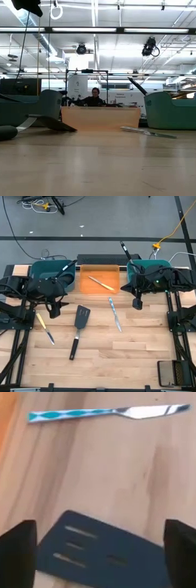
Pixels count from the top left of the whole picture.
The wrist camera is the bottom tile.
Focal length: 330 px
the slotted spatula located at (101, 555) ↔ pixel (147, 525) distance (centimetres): 6.9
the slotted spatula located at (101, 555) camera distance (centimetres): 37.3
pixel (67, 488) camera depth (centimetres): 41.7
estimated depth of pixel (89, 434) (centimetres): 44.8
